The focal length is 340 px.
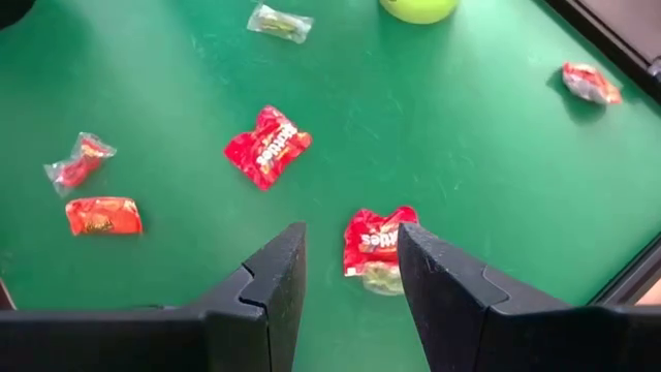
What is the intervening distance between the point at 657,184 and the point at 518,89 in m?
0.186

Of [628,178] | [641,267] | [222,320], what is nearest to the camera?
[222,320]

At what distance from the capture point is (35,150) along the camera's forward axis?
378 mm

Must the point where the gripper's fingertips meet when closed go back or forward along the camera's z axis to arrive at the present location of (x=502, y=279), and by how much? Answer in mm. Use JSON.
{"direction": "back", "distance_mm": 41}

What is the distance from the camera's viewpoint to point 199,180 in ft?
1.221

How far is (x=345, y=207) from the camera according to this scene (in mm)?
367

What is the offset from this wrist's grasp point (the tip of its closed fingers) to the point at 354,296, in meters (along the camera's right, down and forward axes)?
(0.017, 0.096, 0.234)

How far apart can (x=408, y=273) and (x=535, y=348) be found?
4.9 cm

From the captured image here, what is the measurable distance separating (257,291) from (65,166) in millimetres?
406

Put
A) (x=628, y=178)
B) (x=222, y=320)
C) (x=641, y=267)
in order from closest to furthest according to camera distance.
(x=222, y=320) < (x=641, y=267) < (x=628, y=178)

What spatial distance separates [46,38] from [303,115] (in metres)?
0.339

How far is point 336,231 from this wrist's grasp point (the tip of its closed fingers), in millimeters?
253

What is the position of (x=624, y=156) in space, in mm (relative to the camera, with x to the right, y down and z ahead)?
(346, -31, 388)

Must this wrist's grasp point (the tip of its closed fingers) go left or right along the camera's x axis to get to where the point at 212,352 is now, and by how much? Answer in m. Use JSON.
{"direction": "left", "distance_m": 0.024}

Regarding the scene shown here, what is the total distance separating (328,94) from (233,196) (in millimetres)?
163

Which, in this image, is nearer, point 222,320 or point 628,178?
point 222,320

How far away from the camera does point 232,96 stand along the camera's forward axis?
400 millimetres

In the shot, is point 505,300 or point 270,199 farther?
point 270,199

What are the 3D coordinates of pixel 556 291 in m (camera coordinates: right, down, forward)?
(0.238, 0.113, 0.348)

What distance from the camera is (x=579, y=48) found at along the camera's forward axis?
428mm

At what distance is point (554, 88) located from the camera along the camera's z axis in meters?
0.411

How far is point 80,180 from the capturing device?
1.190 feet

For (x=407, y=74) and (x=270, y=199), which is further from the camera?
(x=407, y=74)

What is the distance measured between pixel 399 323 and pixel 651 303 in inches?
10.12

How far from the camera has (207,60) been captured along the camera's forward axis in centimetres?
41.3

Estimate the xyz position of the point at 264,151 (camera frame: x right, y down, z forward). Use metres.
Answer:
(-0.069, -0.035, 0.370)

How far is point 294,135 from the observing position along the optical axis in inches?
14.84
